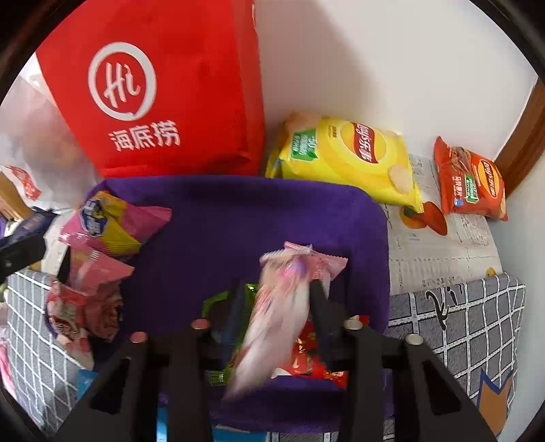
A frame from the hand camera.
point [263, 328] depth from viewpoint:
8.7 cm
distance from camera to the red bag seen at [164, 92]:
12.2 cm
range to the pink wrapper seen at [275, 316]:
9.2 cm
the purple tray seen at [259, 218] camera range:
20.7 cm
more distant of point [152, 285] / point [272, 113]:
point [272, 113]
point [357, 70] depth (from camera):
18.5 cm
